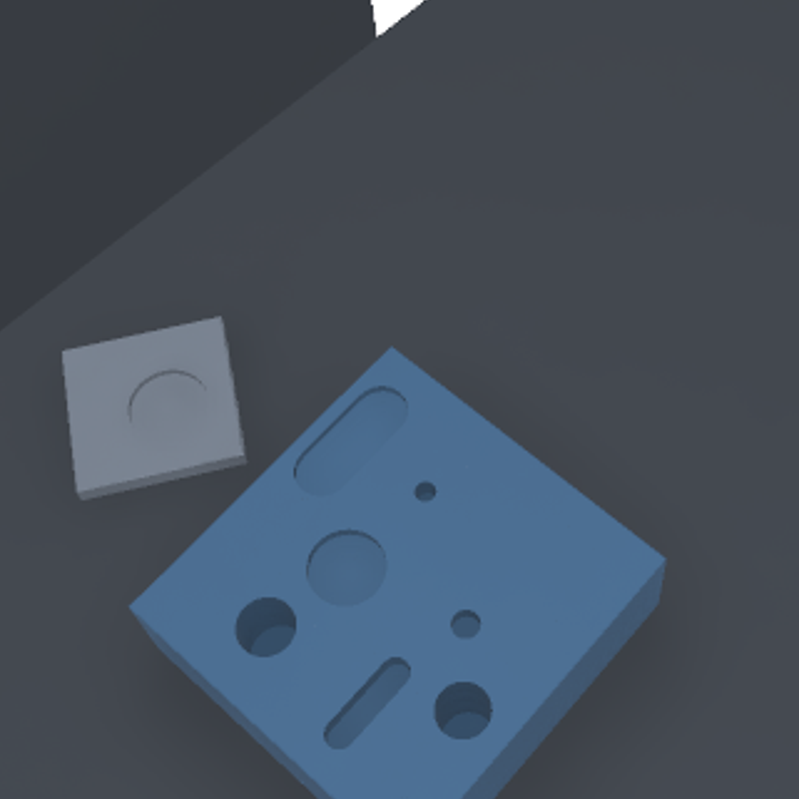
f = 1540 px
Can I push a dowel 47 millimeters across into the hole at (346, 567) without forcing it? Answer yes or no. no
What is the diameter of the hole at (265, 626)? approx. 20 millimeters
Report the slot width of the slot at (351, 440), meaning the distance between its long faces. approx. 19 millimeters
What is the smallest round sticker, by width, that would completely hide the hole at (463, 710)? approx. 18 millimeters
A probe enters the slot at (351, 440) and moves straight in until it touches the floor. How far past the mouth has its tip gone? approx. 4 millimeters
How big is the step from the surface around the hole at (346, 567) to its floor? approx. 5 millimeters
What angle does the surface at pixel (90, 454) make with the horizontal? approx. 0 deg
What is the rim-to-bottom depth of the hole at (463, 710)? approx. 36 millimeters
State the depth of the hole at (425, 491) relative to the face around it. approx. 10 millimeters
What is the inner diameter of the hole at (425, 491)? approx. 7 millimeters
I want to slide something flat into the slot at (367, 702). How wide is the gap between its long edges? approx. 10 millimeters
